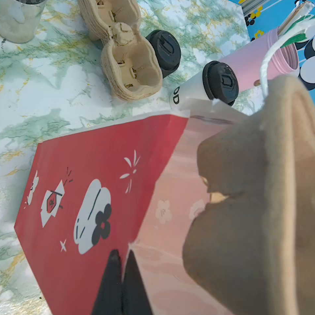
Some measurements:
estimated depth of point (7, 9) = 23.5 cm
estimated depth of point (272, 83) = 9.4 cm
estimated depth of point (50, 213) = 17.4 cm
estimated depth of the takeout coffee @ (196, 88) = 43.2 cm
